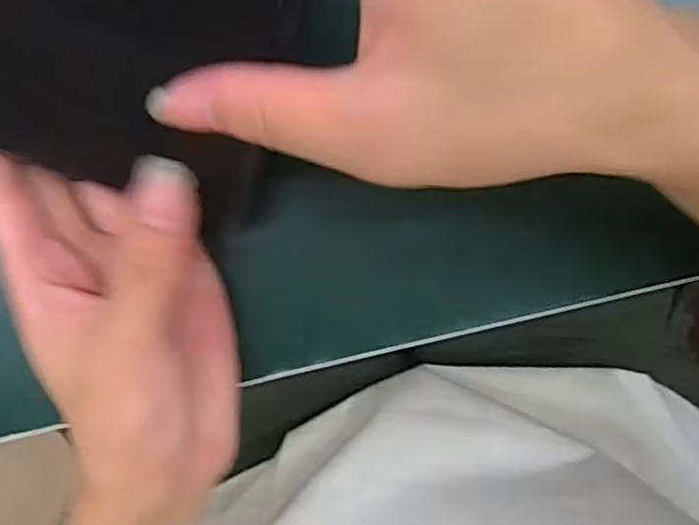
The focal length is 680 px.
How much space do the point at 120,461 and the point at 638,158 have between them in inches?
7.26

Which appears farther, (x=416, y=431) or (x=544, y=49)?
(x=416, y=431)

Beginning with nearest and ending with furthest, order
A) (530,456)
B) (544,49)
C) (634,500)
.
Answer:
(544,49)
(634,500)
(530,456)

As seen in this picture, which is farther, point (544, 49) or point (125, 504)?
point (125, 504)

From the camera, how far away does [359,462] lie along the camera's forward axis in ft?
1.47

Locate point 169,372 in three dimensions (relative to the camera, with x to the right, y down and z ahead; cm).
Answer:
(-6.3, 3.7, 22.9)

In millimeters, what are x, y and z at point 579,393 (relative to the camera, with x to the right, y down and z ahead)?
(141, 80, 476)

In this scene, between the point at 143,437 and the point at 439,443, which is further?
the point at 439,443

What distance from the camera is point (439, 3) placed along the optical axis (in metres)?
0.14

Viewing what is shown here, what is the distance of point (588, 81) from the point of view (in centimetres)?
16.3

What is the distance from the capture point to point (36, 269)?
233 mm

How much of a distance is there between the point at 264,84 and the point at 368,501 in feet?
1.05

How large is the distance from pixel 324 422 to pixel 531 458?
131mm

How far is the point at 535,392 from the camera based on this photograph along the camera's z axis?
1.558ft

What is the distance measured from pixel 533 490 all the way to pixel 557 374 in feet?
0.32

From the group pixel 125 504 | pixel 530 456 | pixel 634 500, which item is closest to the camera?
pixel 125 504

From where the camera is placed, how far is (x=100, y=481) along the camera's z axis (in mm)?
239

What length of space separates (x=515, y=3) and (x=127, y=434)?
175mm

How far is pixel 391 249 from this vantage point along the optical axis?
338 millimetres

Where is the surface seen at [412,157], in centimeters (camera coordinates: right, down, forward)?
(1.4, -2.6, 16.6)

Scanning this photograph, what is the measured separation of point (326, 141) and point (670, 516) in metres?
0.28

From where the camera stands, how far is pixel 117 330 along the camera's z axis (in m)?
0.22

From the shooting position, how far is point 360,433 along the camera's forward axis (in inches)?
18.09
